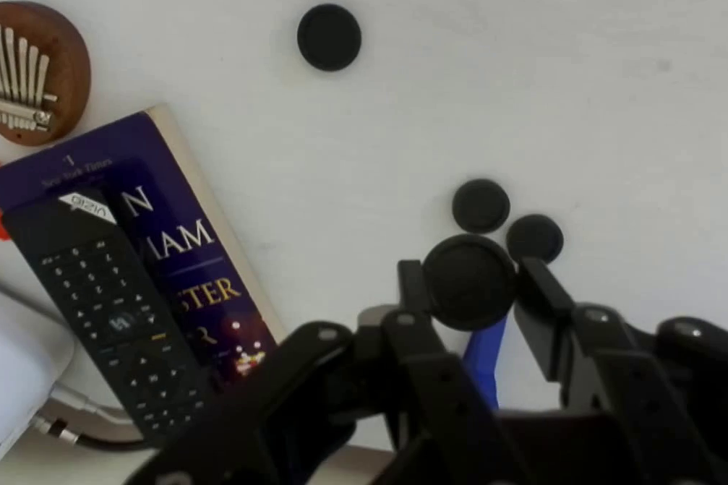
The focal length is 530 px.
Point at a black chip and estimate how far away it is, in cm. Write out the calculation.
Pixel: (469, 272)
Edges: (460, 235), (482, 328)
Size in the image = sqrt((482 - 460)^2 + (328 - 235)^2) = 96 px
True size: about 2.9 cm
Distance from the camera = focal length * true size / size in the image = 530 * 2.9 / 96 = 16.0 cm
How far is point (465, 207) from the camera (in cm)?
28.9
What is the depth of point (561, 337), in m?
0.13
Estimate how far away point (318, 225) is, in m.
0.30
